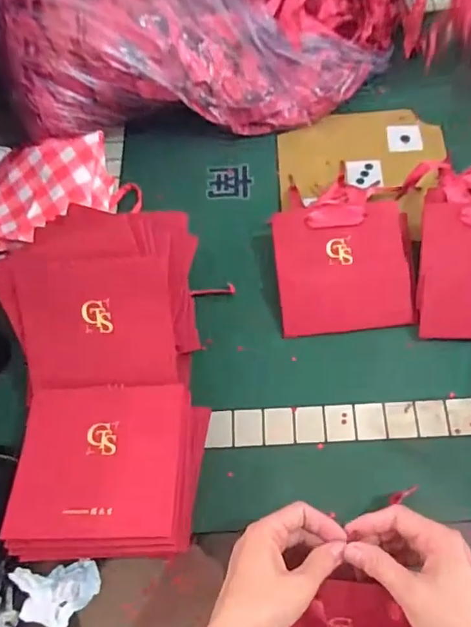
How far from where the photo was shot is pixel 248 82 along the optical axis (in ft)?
2.233

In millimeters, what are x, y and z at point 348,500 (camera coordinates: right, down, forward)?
(111, 186, 470)

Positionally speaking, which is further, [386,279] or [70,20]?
[70,20]

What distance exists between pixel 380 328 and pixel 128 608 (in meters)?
0.375

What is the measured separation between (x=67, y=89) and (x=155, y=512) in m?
0.498

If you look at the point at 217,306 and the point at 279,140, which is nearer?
the point at 217,306

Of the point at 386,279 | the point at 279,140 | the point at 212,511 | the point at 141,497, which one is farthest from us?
the point at 279,140

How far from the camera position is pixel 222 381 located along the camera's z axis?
0.553m

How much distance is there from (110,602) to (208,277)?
35.3cm

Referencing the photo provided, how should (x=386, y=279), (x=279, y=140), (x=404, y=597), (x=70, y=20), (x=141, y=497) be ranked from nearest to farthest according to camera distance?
(x=404, y=597) < (x=141, y=497) < (x=386, y=279) < (x=70, y=20) < (x=279, y=140)

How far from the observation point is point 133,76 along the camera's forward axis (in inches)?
25.74

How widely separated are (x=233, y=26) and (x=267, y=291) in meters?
0.344

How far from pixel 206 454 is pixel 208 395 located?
0.077 meters

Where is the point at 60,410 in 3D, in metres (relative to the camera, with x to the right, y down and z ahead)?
(-0.156, 0.091, 0.459)

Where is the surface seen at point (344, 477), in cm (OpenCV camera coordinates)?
(10.8, 16.4, 47.7)

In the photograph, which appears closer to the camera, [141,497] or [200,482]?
[141,497]

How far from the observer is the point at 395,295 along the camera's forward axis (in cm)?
54.7

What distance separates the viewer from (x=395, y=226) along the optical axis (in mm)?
566

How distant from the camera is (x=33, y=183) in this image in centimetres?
64.1

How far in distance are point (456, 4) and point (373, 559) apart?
2.085 feet

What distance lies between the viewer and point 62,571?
43.8cm

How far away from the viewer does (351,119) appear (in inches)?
27.94

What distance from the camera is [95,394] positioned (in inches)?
18.36
